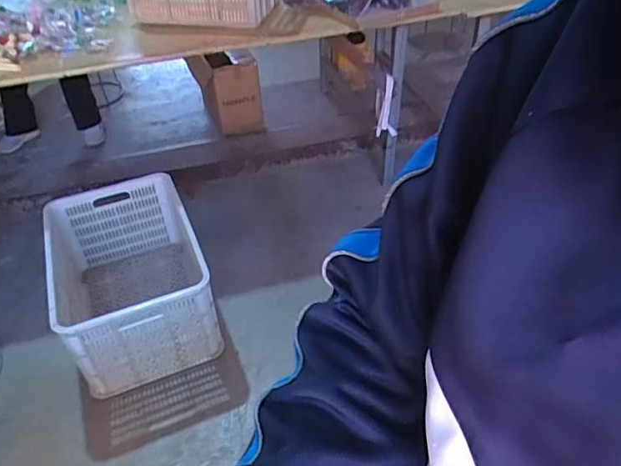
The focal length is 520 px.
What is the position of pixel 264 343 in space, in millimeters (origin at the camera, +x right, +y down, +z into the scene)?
(-142, 340, 1583)

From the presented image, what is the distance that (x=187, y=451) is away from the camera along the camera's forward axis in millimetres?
1307

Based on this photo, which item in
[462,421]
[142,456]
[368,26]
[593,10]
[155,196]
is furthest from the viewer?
[155,196]

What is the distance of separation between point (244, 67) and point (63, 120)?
936 millimetres

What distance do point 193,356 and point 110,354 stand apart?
9.64 inches

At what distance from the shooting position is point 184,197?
1.955 meters

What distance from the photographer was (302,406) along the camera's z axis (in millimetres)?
312

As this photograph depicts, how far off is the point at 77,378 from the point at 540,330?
1.514 meters

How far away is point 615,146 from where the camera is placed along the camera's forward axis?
0.187m

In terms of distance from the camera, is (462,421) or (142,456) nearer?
(462,421)

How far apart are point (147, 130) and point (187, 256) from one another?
0.973m

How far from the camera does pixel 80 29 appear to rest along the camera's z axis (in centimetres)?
159.4

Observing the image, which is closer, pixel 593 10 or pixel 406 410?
pixel 593 10

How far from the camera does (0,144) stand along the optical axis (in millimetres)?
2357

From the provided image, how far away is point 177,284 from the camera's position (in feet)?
5.720

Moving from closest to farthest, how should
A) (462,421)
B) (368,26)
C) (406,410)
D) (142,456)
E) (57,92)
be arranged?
(462,421)
(406,410)
(142,456)
(368,26)
(57,92)

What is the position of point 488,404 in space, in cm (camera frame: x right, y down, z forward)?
(7.5, 7.2, 22.0)

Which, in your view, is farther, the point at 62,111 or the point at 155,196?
the point at 62,111

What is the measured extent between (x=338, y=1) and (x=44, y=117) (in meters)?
1.546

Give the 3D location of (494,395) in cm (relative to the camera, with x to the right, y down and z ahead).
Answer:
(7.6, 6.7, 21.6)

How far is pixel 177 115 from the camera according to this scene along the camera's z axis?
8.670ft

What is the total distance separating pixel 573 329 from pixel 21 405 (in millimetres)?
1588

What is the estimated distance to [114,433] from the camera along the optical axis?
136.0 cm
